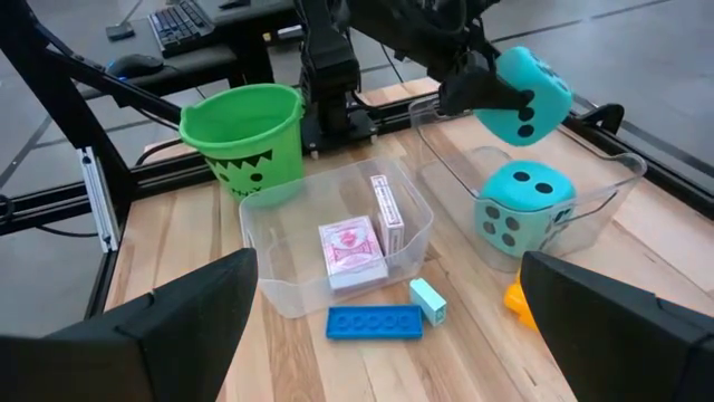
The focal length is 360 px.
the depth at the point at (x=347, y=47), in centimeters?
54cm.

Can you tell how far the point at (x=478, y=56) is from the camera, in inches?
Close to 13in.

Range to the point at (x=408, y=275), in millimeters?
Looks like 420mm.

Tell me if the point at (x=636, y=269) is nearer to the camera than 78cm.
yes

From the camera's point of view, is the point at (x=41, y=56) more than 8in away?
yes

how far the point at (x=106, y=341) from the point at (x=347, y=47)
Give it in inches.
Straight line: 21in.

